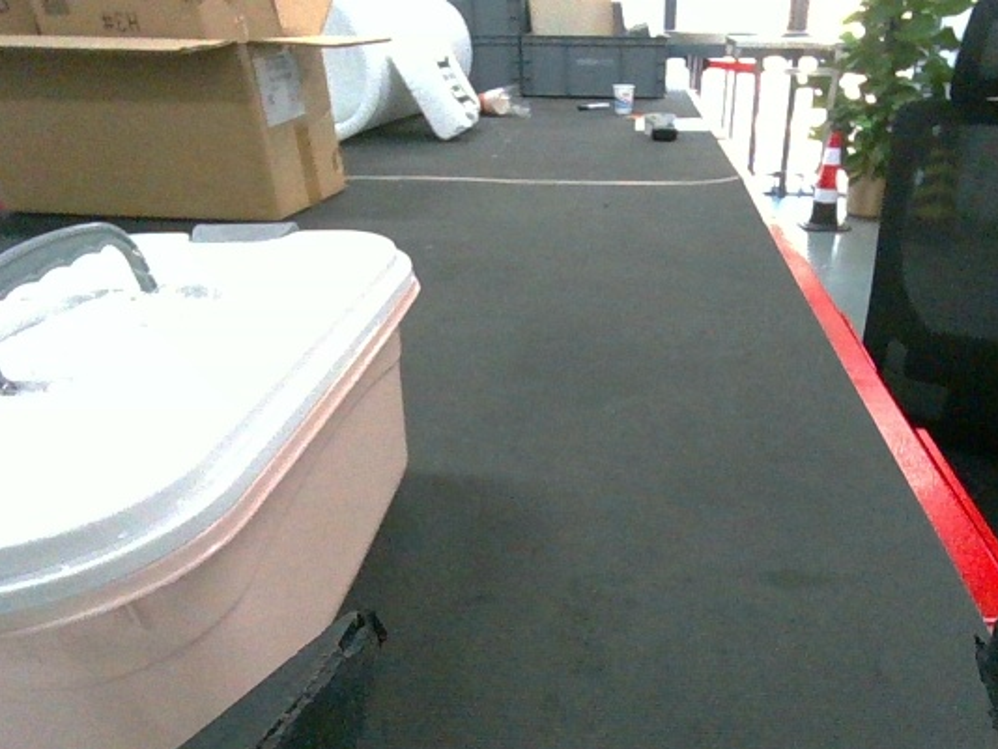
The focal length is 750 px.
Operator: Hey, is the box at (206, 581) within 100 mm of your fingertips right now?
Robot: Nope.
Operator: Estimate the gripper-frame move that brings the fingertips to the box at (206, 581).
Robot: Left 147 mm, down 90 mm, forward 120 mm.
